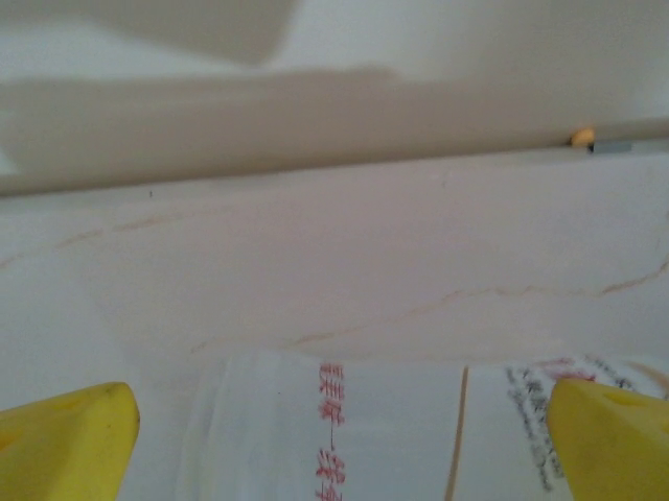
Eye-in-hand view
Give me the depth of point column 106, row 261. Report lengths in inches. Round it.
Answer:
7
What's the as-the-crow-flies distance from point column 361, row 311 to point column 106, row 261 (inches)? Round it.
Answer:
4
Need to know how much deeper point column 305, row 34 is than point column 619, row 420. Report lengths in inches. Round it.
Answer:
3
